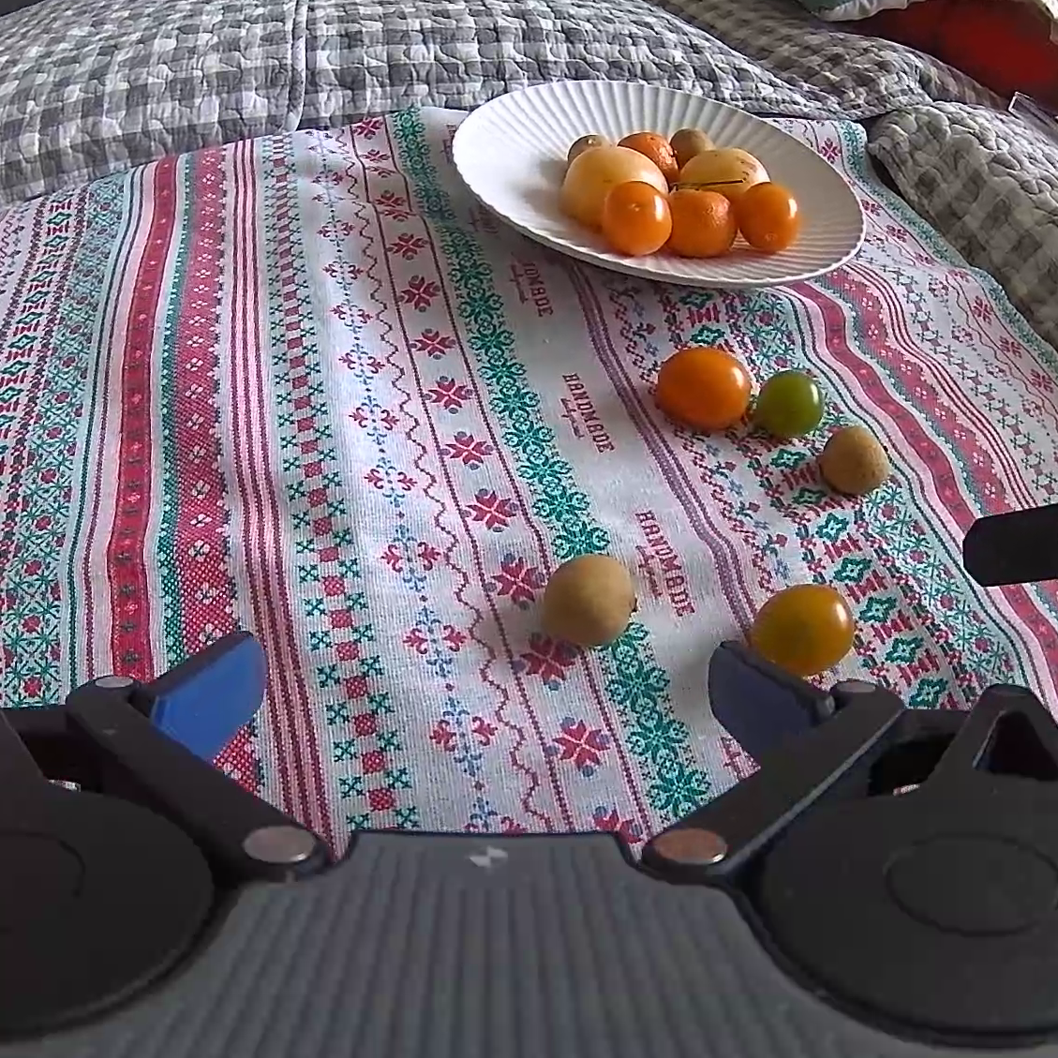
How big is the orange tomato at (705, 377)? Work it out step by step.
Physical size: about 3.2 cm
Endpoints: (695, 432), (712, 348)
Apparent size = sqrt((712 - 695)^2 + (432 - 348)^2) = 86 px
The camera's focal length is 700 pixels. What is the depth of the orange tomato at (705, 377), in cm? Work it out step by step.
Distance = focal length * physical size / apparent size = 700 * 3.2 / 86 = 26.0 cm
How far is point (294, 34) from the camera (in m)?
0.372
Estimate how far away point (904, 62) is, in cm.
41.8
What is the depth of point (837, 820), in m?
0.059
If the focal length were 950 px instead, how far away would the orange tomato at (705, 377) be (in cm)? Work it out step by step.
Distance = focal length * physical size / apparent size = 950 * 3.2 / 86 = 35.3 cm
